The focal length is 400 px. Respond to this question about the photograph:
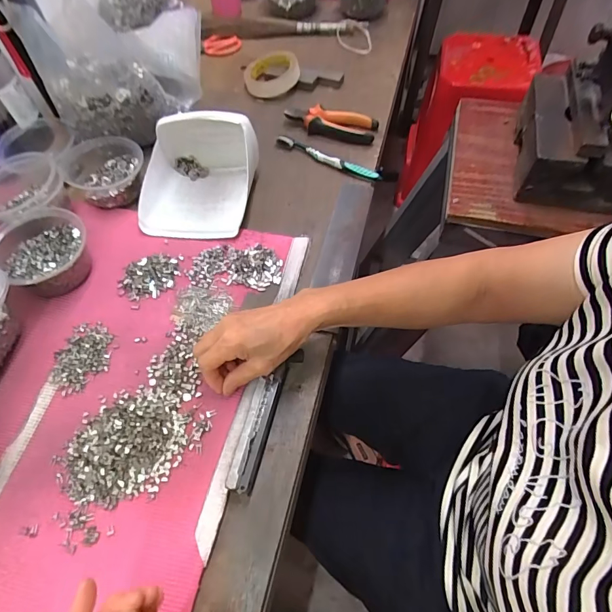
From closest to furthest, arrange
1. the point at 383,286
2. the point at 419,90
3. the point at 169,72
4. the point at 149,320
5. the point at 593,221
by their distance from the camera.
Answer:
the point at 383,286 < the point at 149,320 < the point at 593,221 < the point at 169,72 < the point at 419,90

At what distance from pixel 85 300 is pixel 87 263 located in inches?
1.88

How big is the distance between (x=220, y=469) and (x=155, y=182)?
413 millimetres

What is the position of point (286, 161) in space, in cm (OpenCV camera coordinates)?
(-3.3, -23.0, 64.7)

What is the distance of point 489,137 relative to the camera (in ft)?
2.333

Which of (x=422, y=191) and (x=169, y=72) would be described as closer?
(x=169, y=72)

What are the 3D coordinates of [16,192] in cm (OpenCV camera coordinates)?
(-45.1, -17.6, 61.2)

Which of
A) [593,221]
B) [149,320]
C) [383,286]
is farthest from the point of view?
[593,221]

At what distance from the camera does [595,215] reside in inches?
23.86

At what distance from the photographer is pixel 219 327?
0.389 meters

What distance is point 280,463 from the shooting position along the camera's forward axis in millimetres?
405

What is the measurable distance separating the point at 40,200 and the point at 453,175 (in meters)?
0.613

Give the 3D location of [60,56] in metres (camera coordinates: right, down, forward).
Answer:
(-0.337, -0.341, 0.547)

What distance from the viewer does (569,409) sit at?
302mm

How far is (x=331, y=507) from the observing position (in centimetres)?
56.0

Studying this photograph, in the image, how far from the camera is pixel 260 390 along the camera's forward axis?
0.414 metres

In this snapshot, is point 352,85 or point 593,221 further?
point 352,85

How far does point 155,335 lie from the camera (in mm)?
469

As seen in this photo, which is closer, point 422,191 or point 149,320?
point 149,320

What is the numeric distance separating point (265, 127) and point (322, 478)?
1.827ft

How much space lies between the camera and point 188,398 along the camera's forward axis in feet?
1.403

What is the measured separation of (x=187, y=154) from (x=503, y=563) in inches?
24.56

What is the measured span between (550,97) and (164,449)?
72.2cm
